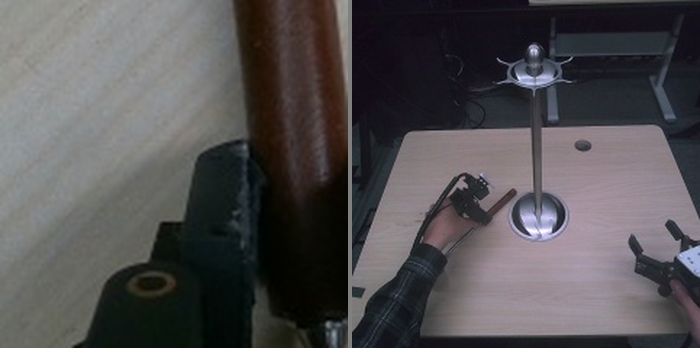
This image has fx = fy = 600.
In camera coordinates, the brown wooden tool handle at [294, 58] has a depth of three inches.
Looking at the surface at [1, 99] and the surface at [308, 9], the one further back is the surface at [1, 99].
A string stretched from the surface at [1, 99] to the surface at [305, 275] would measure three inches.
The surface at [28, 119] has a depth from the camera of five inches.
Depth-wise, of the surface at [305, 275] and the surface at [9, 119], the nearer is the surface at [305, 275].
